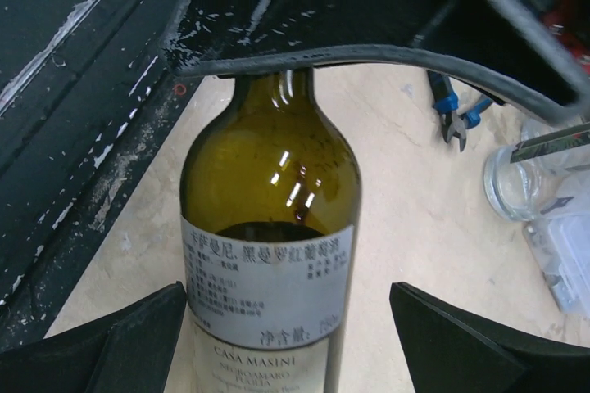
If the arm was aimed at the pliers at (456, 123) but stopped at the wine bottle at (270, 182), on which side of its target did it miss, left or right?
Left
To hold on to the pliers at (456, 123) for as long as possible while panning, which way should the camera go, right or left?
Right
